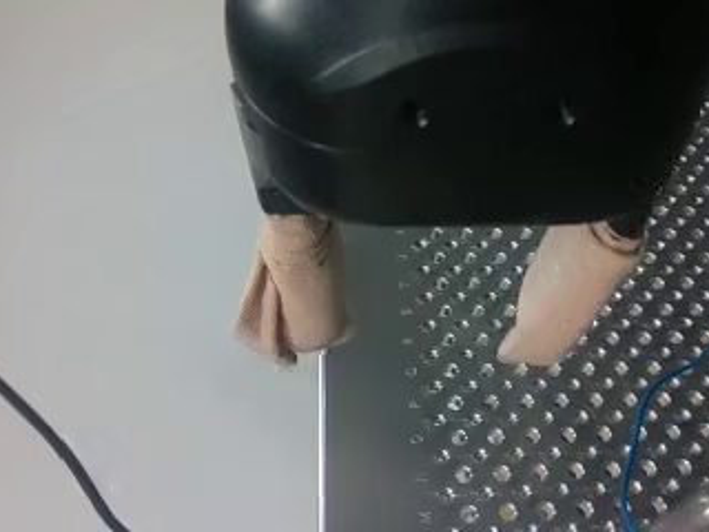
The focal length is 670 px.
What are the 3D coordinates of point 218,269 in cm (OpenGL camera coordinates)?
(-8.3, -0.2, -41.6)

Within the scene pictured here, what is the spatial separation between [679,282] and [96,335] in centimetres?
35.8

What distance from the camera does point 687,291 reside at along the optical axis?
1.380 feet

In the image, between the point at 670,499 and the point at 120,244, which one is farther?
the point at 120,244

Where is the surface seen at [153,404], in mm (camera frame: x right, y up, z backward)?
(-106, -74, -363)

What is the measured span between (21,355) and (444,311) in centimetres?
23.8

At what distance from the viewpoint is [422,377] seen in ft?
1.238

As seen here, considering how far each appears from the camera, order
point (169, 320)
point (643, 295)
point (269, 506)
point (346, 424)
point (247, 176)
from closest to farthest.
point (269, 506), point (346, 424), point (169, 320), point (643, 295), point (247, 176)

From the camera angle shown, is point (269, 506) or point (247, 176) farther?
point (247, 176)

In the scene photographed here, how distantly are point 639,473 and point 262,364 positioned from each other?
213 millimetres

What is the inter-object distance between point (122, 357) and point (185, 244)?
0.082 metres

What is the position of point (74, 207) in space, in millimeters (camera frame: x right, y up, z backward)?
(-176, 37, -440)

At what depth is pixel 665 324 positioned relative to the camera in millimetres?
405

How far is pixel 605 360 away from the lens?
0.388m

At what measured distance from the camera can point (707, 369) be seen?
0.388 meters

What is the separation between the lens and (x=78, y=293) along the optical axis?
40.2 centimetres

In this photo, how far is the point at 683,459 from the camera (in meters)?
0.355

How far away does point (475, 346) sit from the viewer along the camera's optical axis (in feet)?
1.279

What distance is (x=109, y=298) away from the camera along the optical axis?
40.1 centimetres

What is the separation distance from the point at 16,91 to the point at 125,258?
0.575 ft

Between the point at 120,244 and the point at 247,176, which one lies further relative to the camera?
the point at 247,176

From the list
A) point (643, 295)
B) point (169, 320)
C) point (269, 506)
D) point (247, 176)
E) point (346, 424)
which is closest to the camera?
point (269, 506)

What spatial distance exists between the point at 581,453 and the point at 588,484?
1.7cm
